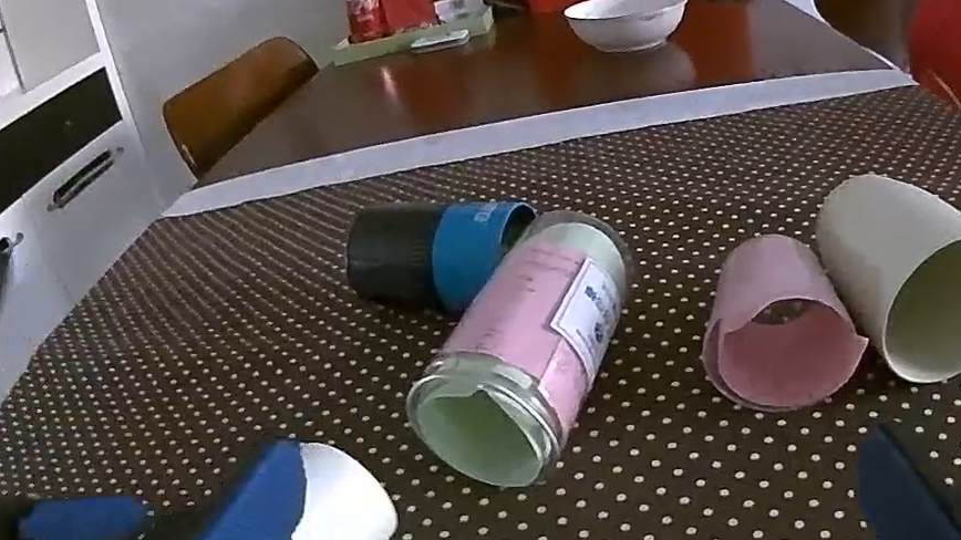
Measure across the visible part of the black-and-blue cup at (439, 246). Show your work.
Real size ≈ 6.5 cm
Endpoints: (438, 205), (443, 314)
Size in pixels = √((443 − 438)² + (314 − 205)²) = 109 px
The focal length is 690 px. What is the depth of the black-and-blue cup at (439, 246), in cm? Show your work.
Distance = focal length × real size ÷ size in pixels = 690 × 6.5 ÷ 109 = 41.1 cm
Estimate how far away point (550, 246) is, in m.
0.34
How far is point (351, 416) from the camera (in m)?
0.35
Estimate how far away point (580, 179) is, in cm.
55.6
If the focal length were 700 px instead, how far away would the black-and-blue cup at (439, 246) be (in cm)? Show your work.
Distance = focal length × real size ÷ size in pixels = 700 × 6.5 ÷ 109 = 41.7 cm
